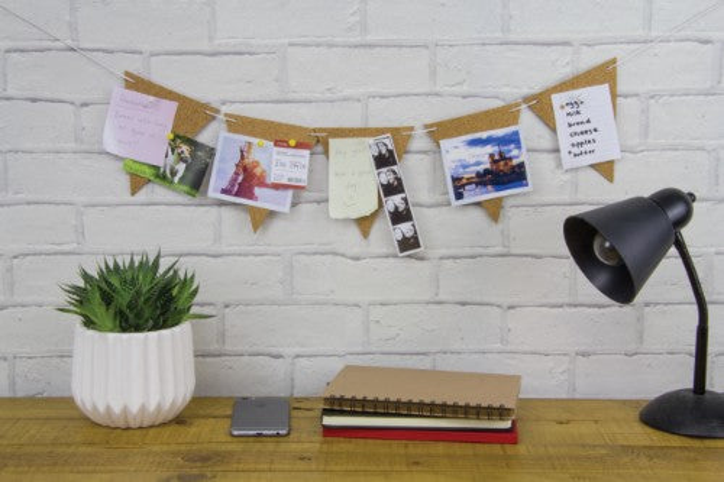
| the small photo at pixel column 485, row 165 z-depth (feet) | 5 |
| distance the red book at pixel column 427, row 434 to the yellow sticky note at pixel column 351, row 178 (feet) | 1 |
